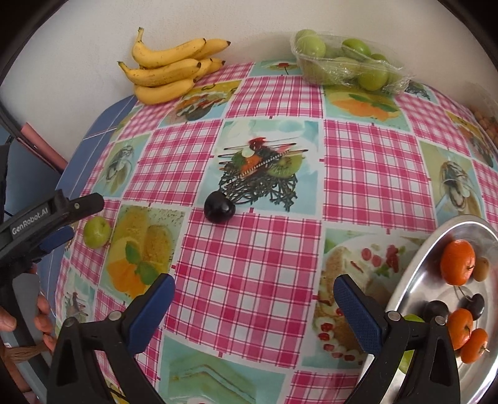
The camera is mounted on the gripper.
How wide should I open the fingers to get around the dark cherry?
about 0.027 m
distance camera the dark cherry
about 0.157 m
